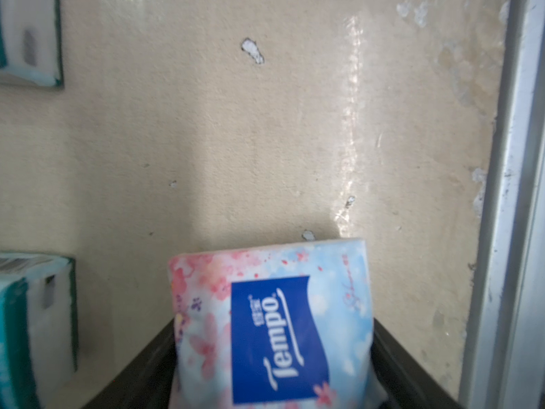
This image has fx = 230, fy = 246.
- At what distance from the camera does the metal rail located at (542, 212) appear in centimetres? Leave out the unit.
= 10.7
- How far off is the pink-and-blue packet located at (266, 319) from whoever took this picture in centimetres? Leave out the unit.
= 6.8
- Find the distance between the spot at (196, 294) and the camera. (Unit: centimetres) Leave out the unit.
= 6.9
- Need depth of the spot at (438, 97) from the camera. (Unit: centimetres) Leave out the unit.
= 9.7
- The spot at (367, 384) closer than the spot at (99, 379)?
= Yes.
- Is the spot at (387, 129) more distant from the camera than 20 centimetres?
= No.
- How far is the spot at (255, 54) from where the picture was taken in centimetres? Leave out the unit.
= 9.1
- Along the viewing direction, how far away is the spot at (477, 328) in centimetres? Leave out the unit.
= 11.7
